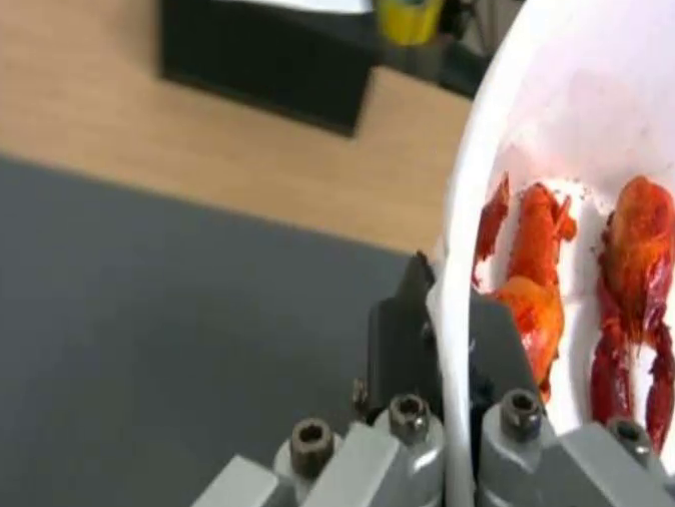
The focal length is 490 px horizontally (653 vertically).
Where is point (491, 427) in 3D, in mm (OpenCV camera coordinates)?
(32, 27, 96)

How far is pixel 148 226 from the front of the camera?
1.344ft

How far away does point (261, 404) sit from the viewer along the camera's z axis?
1.178 ft

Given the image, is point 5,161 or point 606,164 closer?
point 606,164

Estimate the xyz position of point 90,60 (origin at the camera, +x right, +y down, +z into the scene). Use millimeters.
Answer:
(-230, -136, 489)

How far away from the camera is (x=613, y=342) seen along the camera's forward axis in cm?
18.2

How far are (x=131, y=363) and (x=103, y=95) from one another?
217 mm

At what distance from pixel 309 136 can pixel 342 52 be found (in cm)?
8.6

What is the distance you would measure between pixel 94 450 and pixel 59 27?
0.333m

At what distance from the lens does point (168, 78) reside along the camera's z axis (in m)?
0.484

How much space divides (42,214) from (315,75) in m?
0.242

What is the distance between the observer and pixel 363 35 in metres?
0.456

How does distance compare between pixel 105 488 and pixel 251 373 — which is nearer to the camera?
pixel 105 488

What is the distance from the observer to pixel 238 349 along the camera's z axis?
14.81 inches

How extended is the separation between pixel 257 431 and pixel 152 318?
0.101 metres

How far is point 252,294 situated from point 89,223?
0.130 m

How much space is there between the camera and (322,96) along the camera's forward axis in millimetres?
487

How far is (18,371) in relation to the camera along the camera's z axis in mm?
330

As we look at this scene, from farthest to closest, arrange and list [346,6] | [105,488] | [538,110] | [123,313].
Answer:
[346,6]
[123,313]
[105,488]
[538,110]

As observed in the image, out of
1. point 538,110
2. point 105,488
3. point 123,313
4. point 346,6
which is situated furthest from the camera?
point 346,6

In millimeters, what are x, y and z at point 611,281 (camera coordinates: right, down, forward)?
(116, 8, 193)

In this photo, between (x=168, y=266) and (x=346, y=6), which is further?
(x=346, y=6)

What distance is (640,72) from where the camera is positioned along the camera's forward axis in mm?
181
